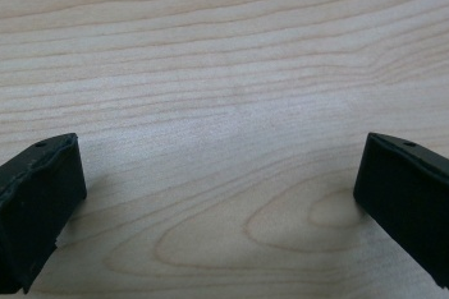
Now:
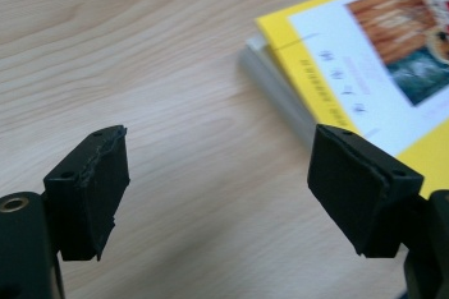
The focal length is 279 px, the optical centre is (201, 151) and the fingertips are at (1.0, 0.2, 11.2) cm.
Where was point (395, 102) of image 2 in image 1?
out of view
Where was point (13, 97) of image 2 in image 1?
[237, 61]
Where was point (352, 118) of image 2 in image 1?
out of view
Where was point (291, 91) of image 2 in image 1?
out of view
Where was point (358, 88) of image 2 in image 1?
out of view
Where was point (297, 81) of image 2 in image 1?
out of view
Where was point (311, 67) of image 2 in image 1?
out of view
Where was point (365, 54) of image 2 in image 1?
out of view
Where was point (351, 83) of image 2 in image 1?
out of view
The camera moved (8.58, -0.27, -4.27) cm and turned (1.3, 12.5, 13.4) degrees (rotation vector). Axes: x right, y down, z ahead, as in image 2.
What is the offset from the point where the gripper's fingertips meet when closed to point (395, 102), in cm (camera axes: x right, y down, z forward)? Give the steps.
Match in image 1: out of view, so can't triangulate
Estimated depth: about 16.8 cm
Right of the camera = (x - centre x) * depth / focal length = (395 - 201) * 16.8 / 279 = 11.7 cm
Down from the camera = (y - centre y) * depth / focal length = (102 - 151) * 16.8 / 279 = -3.0 cm
From the fingertips = (right, down, depth) - fingertips = (11.7, -3.0, 16.8) - (1.0, 0.2, 11.2) = (10.7, -3.2, 5.6) cm
Is that point where the fingertips would close? no
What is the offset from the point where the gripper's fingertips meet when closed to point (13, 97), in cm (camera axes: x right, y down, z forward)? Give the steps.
Match in image 1: (237, 61)
Lens distortion: small
Without the rotation = (237, 61) rotated by (-1.3, -12.5, -13.4) degrees = (155, 69)
Disparity in x = 155 - 13 = 142 px
Pixels from centre = 155 - 201 = -46 px
Depth = (focal length * move right - pixels from centre * move ahead) / disparity = (279 * 8.58 - (-46) * (-4.27)) / 142 = (2393.82 - 196.42) / 142 = 2197.4 / 142 = 15.5 cm
Right of the camera = (x - centre x) * depth / focal length = (13 - 201) * 15.5 / 279 = -10.4 cm
Down from the camera = (y - centre y) * depth / focal length = (97 - 151) * 15.5 / 279 = -3.0 cm
From the fingertips = (right, down, depth) - fingertips = (-10.4, -3.0, 15.5) - (1.0, 0.2, 11.2) = (-11.4, -3.2, 4.3) cm
Is that point where the fingertips would close? no
